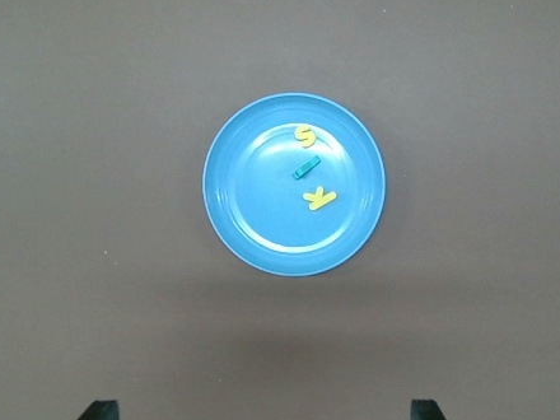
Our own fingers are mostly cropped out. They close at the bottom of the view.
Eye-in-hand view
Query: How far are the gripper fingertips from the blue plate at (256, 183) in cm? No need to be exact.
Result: 40 centimetres.
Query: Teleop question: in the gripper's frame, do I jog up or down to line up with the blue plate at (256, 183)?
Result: Up.
